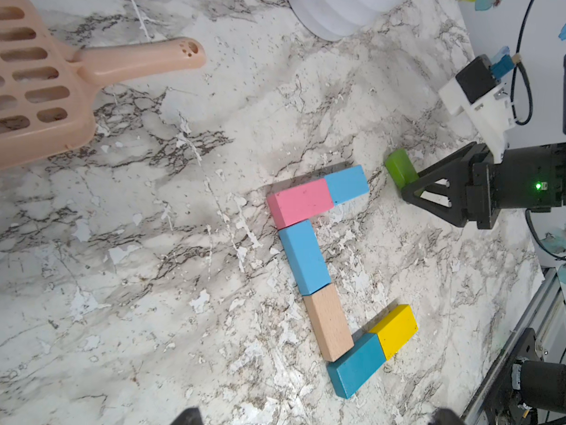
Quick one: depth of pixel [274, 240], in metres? 0.278 metres
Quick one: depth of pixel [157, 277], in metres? 0.226 metres
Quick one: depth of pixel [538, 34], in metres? 0.568 metres
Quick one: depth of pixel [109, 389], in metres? 0.197 metres
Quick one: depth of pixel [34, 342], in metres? 0.187 metres
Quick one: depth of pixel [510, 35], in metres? 0.601 metres
